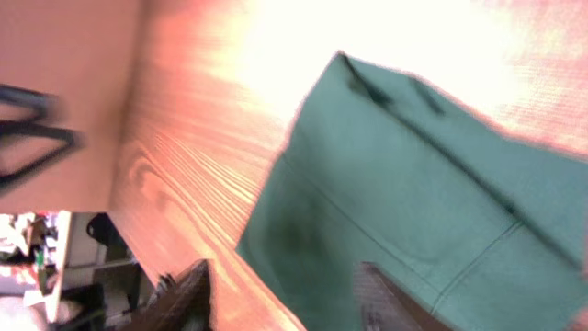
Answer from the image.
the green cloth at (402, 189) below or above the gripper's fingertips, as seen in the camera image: above
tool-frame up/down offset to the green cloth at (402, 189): down: 1.9 inches
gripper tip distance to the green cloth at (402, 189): 6.8 inches
